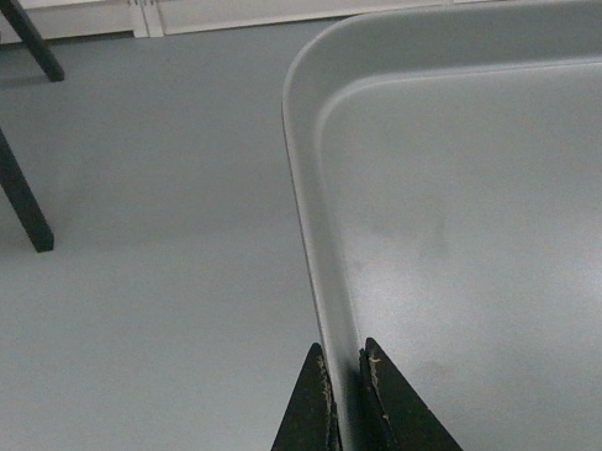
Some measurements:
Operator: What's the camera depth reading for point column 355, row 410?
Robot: About 8.6 centimeters from the camera.
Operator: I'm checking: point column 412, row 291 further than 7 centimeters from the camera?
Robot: yes
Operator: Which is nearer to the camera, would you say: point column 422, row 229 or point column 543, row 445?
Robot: Point column 543, row 445 is closest.
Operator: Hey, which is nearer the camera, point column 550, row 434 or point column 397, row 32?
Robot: Point column 550, row 434 sits closer.
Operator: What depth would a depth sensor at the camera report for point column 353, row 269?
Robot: The depth is 11.3 centimeters.
